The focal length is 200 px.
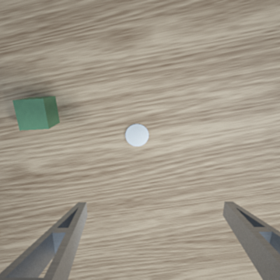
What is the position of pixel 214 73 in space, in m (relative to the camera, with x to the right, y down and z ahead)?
(0.068, -0.062, 0.188)

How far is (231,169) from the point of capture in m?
0.22

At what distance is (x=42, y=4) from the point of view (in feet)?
0.55

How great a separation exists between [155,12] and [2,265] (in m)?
0.34

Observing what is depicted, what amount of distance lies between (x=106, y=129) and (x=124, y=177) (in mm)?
57

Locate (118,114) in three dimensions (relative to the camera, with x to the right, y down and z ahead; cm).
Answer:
(-2.2, -2.5, 19.7)

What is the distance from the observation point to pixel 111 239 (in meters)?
0.24

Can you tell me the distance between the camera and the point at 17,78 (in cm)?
18.5

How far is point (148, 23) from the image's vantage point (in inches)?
6.85

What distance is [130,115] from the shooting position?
7.78 inches

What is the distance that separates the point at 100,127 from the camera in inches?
7.89

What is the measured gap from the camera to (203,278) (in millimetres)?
263

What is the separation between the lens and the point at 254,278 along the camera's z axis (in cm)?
26.4

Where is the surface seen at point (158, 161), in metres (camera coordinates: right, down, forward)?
(0.019, 0.023, 0.213)
